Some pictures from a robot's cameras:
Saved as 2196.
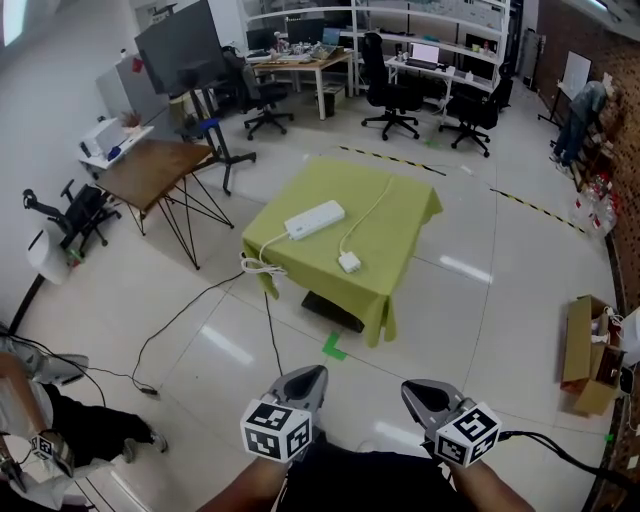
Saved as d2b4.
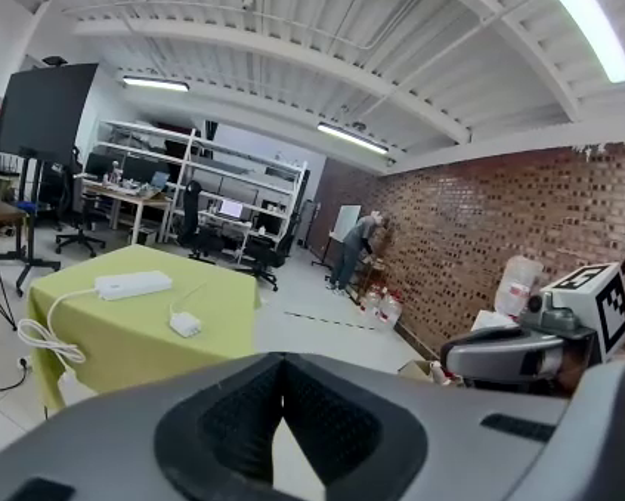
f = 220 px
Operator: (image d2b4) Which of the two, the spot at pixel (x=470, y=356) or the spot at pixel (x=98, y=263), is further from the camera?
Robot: spot at pixel (x=98, y=263)
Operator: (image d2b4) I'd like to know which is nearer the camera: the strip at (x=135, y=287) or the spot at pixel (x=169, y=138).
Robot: strip at (x=135, y=287)
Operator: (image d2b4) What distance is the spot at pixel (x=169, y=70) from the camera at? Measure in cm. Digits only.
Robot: 261
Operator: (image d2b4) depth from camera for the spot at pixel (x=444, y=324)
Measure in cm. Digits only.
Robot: 235
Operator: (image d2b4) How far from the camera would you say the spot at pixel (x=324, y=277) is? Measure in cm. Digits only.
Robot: 461
